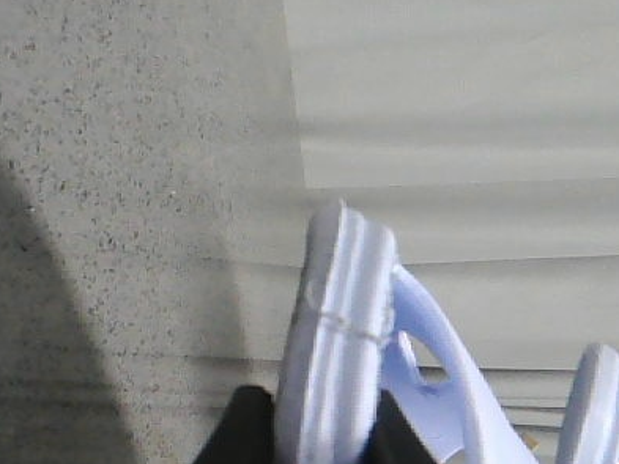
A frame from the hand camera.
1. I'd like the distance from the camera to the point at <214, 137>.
43.6 cm
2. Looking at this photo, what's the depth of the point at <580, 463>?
24.2 cm
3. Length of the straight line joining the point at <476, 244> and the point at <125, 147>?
59.1 cm
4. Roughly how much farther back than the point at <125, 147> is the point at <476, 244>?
53.2 cm
